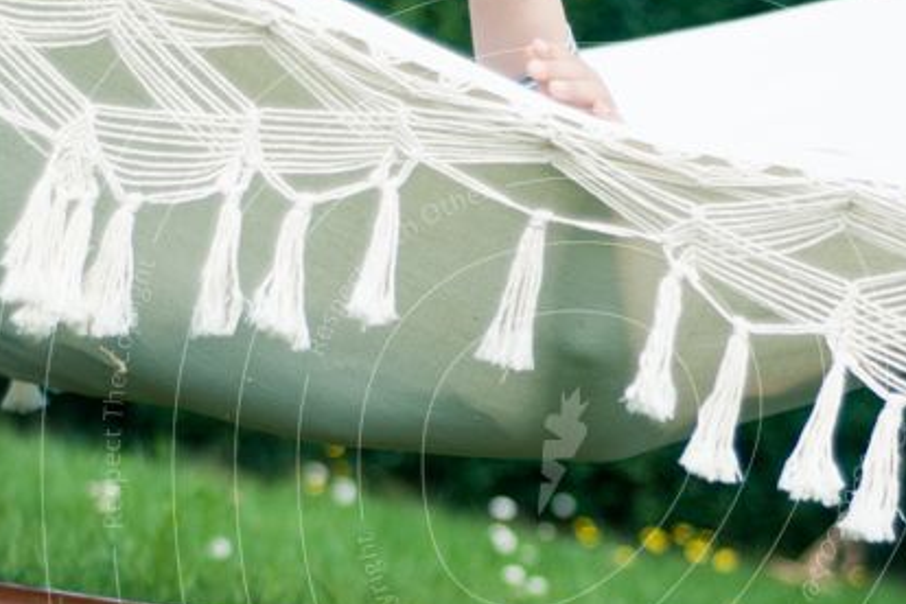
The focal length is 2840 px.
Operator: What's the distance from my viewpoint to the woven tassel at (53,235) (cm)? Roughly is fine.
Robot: 177 cm
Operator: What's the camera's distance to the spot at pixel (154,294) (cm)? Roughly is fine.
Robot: 196 cm
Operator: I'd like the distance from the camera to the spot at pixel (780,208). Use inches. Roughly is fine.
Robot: 73 in
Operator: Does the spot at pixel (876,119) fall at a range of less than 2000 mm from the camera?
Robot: no
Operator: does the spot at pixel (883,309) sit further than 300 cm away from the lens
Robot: no
